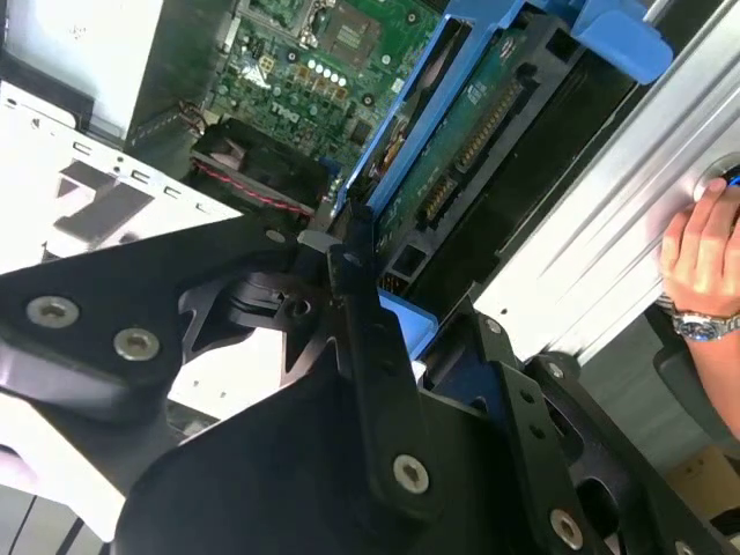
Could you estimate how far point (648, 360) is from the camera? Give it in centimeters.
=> approx. 168.8 centimeters
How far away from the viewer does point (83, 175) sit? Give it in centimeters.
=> approx. 44.0 centimeters
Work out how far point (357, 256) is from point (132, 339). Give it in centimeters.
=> approx. 6.0 centimeters
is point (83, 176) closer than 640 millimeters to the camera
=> yes
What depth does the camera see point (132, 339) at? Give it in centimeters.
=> approx. 6.7 centimeters
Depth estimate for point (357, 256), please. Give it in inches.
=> approx. 4.5 inches
